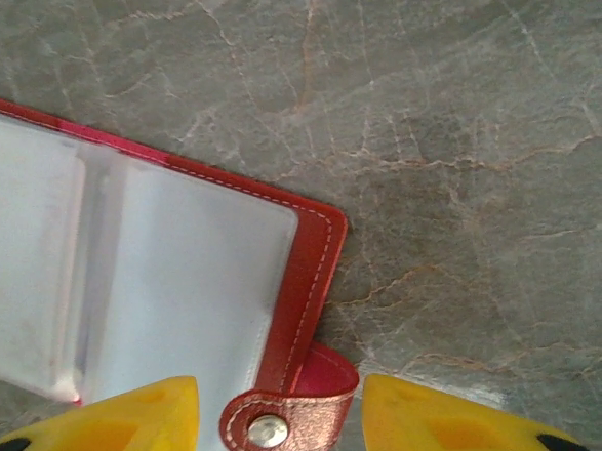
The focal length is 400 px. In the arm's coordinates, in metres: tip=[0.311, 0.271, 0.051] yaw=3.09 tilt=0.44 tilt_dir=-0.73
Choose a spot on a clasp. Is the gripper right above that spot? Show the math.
Clasp: at (272, 432)
Where the gripper would land: (282, 388)
Gap right in the picture ≈ -0.002 m
Gap up in the picture ≈ -0.011 m
Picture right, in the arm's axes = (cos(yaw), sin(yaw)) = (cos(3.09), sin(3.09)) = (-0.999, 0.052)
Picture up, in the arm's axes = (-sin(yaw), cos(yaw)) = (-0.052, -0.999)
Move = gap right × picture right + gap up × picture up = -0.002 × (-0.999, 0.052) + (-0.011) × (-0.052, -0.999) = (0.003, 0.011) m
New position = tip + move = (0.311, 0.271) + (0.003, 0.011) = (0.314, 0.282) m
Distance to move = √(0.003² + 0.011²) = 0.011 m
Lined up (within 0.02 m)? 0.011 < 0.02, so yes
